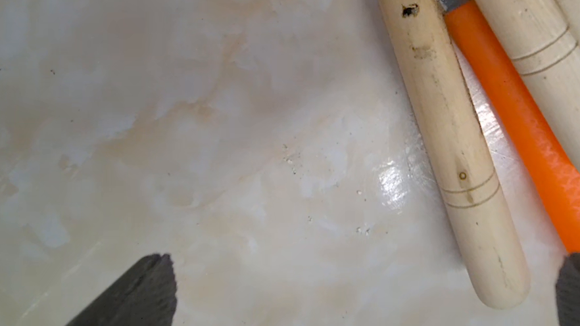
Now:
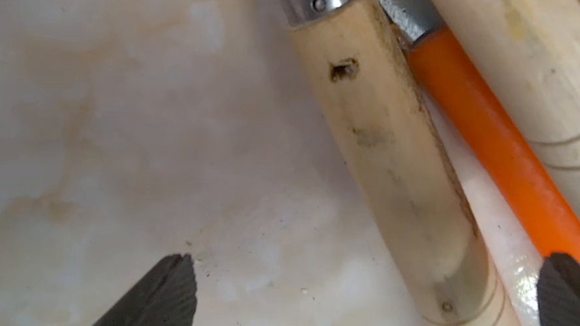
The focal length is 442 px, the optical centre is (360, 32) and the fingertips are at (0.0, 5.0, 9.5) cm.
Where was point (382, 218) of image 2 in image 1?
[424, 112]
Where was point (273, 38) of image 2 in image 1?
[362, 4]
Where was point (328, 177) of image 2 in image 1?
[384, 103]
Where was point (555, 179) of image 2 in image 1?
[527, 82]
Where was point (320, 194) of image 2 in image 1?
[378, 115]
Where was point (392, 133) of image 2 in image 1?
[435, 51]
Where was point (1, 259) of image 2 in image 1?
[156, 149]
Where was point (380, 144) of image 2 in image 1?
[427, 57]
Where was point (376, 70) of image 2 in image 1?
[428, 13]
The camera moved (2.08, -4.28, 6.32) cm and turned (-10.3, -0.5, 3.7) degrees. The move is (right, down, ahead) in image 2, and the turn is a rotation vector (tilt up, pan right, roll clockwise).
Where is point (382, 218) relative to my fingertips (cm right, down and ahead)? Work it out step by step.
In image 1: (424, 112)
Lens distortion: small
With the camera's turn undone = (424, 112) rotated by (10.3, 0.5, -3.7) degrees = (429, 27)
Disparity in y = 27 − 218 = -191 px
Pixels from centre = 27 − 32 = -5 px
Depth = (focal length × move down − pixels from centre × move ahead) ÷ disparity = (442 × (-4.28) − (-5) × 6.32) ÷ (-191) = (-1891.76 − (-31.6)) ÷ (-191) = -1860.16 ÷ (-191) = 9.7 cm
Right of the camera ≈ 0.5 cm
Down from the camera ≈ 3.8 cm
Offset = (right, down, depth) − fingertips = (0.5, 3.8, 9.7) − (0.0, 5.0, 9.5) = (0.5, -1.2, 0.2) cm
Would closing now pinch that exact spot? maybe
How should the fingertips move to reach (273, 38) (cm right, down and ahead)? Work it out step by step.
In image 1: (362, 4)
Lens distortion: small
With the camera's turn undone = (362, 4) rotated by (10.3, 0.5, -3.7) degrees = (361, -78)
Disparity in y = -78 − 38 = -116 px
Pixels from centre = -78 − 32 = -110 px
Depth = (focal length × move down − pixels from centre × move ahead) ÷ disparity = (442 × (-4.28) − (-110) × 6.32) ÷ (-116) = (-1891.76 − (-695.2)) ÷ (-116) = -1196.56 ÷ (-116) = 10.3 cm
Right of the camera = (x − centre x) × depth ÷ focal length = (273 − 360) × 10.3 ÷ 442 = -2.0 cm
Down from the camera = (y − centre y) × depth ÷ focal length = (38 − 32) × 10.3 ÷ 442 = 0.1 cm
Offset = (right, down, depth) − fingertips = (-2.0, 0.1, 10.3) − (0.0, 5.0, 9.5) = (-2.0, -4.9, 0.8) cm
Would closing now pinch that exact spot? no
